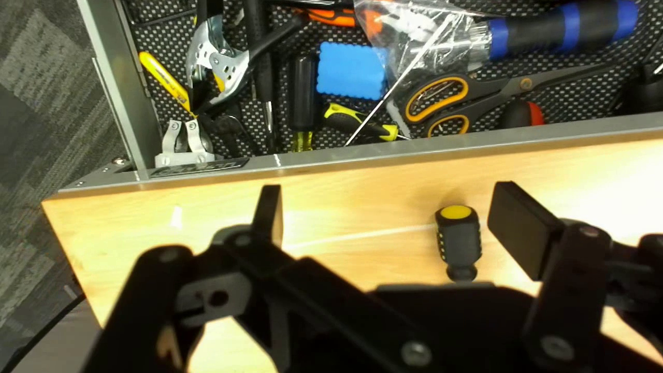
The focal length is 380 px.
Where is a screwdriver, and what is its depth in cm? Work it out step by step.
Pixel: (459, 240)
Endpoints: (438, 245), (481, 241)
Apparent size = √((481 - 438)² + (245 - 241)²) = 43 px
Actual size ≈ 3.2 cm
Depth = focal length × actual size / apparent size = 380 × 3.2 / 43 = 28.3 cm
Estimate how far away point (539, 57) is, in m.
0.369
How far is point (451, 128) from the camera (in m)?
0.402
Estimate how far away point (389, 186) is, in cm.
31.0
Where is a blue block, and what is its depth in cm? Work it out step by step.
Pixel: (351, 70)
Endpoints: (318, 67), (384, 74)
Apparent size = √((384 - 318)² + (74 - 67)²) = 66 px
Actual size ≈ 6.4 cm
Depth = focal length × actual size / apparent size = 380 × 6.4 / 66 = 36.8 cm
